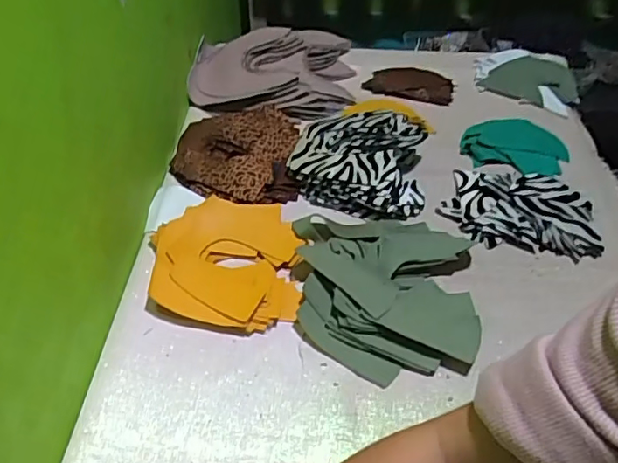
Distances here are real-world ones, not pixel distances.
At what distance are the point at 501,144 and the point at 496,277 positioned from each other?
226 mm

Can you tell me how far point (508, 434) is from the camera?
322mm

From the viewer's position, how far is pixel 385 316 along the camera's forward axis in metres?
0.598

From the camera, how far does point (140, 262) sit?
67.8 cm

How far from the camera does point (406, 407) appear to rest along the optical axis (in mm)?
561

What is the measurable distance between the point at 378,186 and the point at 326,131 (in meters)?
0.131

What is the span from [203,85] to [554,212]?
52.7cm

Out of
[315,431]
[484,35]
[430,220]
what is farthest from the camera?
[484,35]

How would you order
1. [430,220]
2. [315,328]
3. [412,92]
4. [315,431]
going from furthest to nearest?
[412,92]
[430,220]
[315,328]
[315,431]

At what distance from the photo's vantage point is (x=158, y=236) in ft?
2.203

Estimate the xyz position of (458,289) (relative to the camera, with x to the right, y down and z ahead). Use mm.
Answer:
(172, 67, 676)

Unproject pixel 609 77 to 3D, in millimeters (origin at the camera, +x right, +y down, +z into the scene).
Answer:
(583, -300, 1162)

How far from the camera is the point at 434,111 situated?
0.899 metres

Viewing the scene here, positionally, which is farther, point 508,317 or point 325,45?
point 325,45

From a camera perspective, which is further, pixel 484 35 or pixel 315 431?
pixel 484 35

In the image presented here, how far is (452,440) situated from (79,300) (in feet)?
1.152

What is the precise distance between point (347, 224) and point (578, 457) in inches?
17.60

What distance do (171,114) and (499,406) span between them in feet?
2.153

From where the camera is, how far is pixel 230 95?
0.857 meters

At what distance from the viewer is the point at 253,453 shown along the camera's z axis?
52.7 centimetres

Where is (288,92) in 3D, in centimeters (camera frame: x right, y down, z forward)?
(-3.1, -20.7, 84.9)

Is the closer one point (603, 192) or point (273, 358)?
point (273, 358)

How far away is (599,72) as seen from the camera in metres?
1.150
